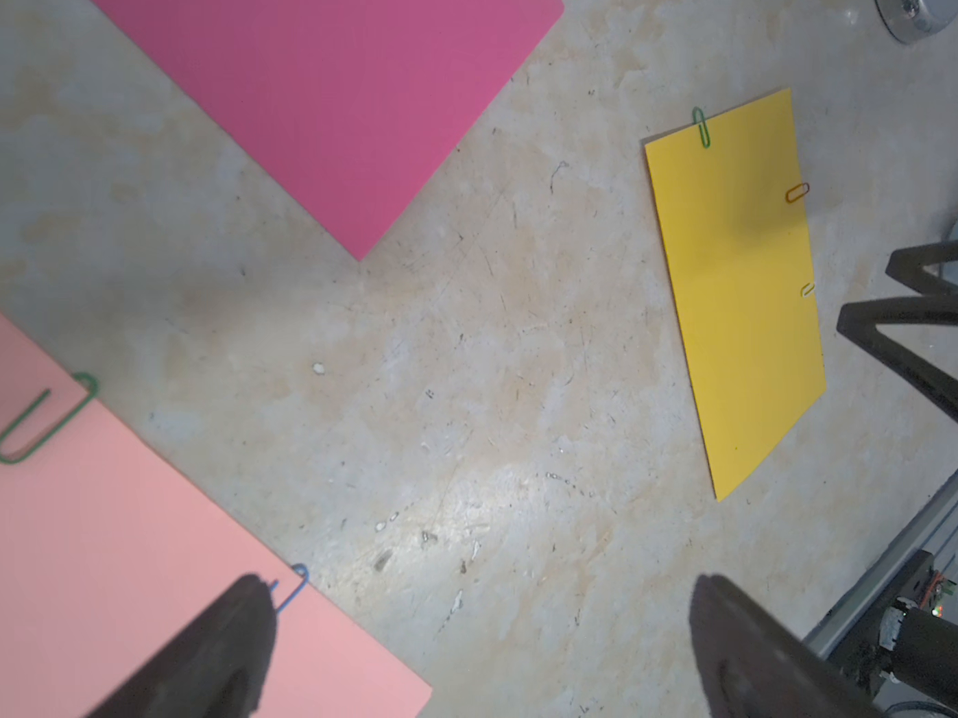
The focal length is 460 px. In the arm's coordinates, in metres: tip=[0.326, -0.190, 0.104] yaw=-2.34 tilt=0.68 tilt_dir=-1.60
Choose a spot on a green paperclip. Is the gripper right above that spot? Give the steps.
Green paperclip: at (85, 379)
Going straight down, the gripper lands at: (348, 470)
Error right in the image ≈ -0.075 m
Error up in the image ≈ 0.037 m
Image right, in the arm's axes = (cos(yaw), sin(yaw)) = (cos(-2.34), sin(-2.34)) = (-0.696, -0.718)
Image up, in the arm's axes = (-sin(yaw), cos(yaw)) = (0.718, -0.696)
Move = error right × image right + error up × image up = -0.075 × (-0.696, -0.718) + 0.037 × (0.718, -0.696) = (0.079, 0.028) m
New position = tip + move = (0.326, -0.190) + (0.079, 0.028) = (0.405, -0.162) m
Length of the move = √(0.079² + 0.028²) = 0.084 m
Lined up (within 0.02 m)? 0.084 ≥ 0.02, so no
